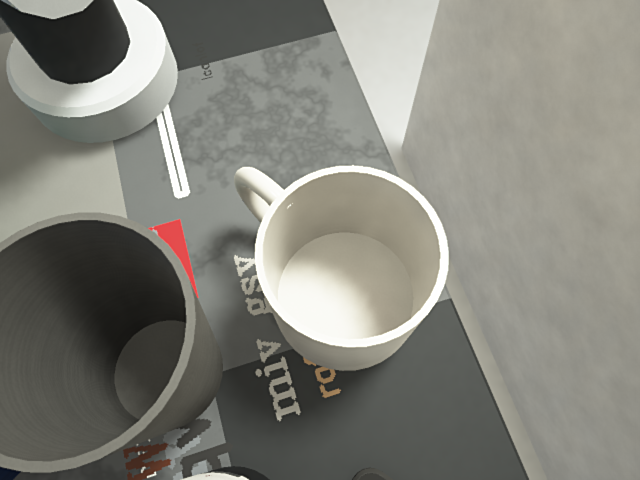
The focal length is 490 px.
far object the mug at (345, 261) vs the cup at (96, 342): The mug
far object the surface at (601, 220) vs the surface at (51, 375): The surface at (601, 220)
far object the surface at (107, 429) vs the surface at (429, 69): The surface at (429, 69)
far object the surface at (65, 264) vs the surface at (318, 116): The surface at (318, 116)
